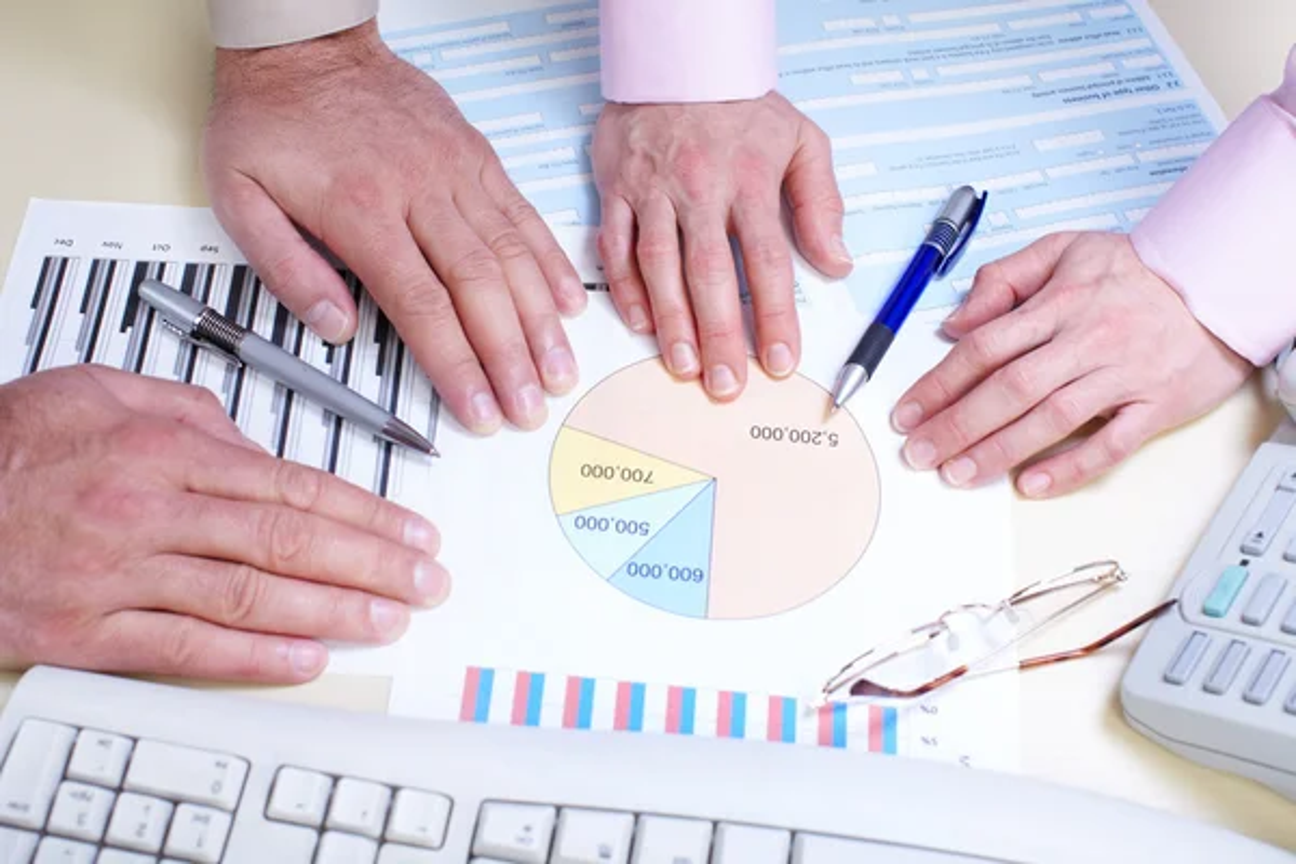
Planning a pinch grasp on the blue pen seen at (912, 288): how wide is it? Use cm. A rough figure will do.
1 cm

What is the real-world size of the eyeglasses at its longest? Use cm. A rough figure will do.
14 cm

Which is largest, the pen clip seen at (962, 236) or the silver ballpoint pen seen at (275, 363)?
the silver ballpoint pen

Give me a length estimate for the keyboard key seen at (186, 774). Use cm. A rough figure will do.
4 cm

